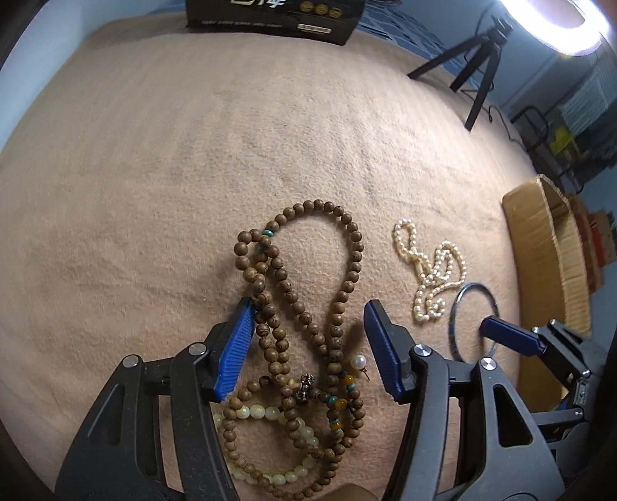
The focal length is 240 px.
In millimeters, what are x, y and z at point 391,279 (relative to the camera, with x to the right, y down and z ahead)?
(50, 22, 138)

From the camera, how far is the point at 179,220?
4.62 inches

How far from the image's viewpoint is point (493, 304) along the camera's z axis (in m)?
0.157

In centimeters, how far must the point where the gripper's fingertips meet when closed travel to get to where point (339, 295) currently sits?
1.9

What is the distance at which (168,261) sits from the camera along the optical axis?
0.109 meters

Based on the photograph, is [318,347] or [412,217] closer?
[318,347]

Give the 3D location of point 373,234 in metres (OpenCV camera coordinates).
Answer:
(0.040, -0.006, 0.146)

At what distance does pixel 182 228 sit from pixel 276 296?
6.3 centimetres

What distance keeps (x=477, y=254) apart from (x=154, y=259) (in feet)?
0.778

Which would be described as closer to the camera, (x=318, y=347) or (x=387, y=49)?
(x=318, y=347)

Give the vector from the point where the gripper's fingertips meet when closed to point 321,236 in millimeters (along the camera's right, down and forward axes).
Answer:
(7, -39, 6)

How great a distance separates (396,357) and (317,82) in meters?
0.233

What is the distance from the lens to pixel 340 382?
10.8 centimetres

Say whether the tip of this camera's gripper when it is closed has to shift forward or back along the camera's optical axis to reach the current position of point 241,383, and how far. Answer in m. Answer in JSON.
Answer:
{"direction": "back", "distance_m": 0.032}

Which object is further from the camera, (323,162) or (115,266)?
(323,162)

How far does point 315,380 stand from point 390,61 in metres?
0.407

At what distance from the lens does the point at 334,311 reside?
0.397ft

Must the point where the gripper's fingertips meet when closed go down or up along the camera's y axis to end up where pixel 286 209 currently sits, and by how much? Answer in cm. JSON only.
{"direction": "up", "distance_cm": 5.4}

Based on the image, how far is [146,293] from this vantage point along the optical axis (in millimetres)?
100

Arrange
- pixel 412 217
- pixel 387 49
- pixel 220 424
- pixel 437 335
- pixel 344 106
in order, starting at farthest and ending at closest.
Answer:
pixel 387 49 > pixel 344 106 > pixel 412 217 > pixel 437 335 > pixel 220 424

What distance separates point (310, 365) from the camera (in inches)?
4.33

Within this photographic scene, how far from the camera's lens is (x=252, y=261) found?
0.391 feet

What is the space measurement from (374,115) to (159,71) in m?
0.220

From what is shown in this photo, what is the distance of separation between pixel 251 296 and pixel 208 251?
0.033 m

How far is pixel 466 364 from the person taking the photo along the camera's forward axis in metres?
0.069

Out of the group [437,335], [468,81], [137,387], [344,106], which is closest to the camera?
[137,387]

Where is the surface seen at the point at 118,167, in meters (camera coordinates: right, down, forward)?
(-0.128, -0.051, 0.115)
